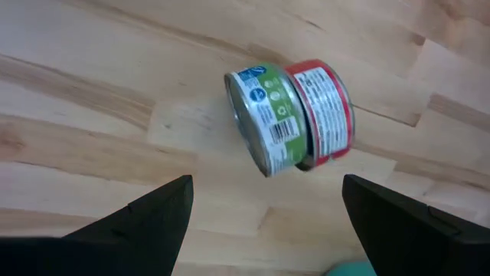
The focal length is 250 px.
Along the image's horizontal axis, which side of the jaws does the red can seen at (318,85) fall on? Right.
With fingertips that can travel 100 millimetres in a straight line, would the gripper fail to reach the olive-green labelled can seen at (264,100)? No.
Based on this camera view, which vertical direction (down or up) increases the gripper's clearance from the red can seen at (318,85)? Down.
